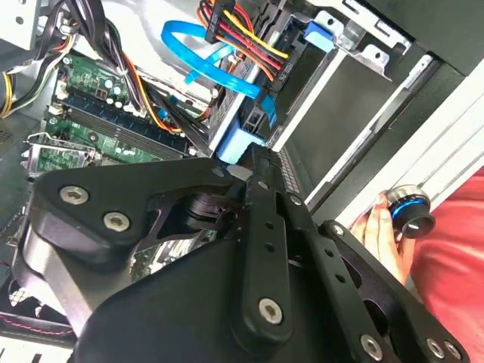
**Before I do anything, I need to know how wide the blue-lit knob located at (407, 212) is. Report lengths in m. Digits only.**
0.054

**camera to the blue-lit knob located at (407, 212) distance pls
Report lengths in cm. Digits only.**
41.6

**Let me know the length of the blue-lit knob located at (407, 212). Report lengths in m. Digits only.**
0.076

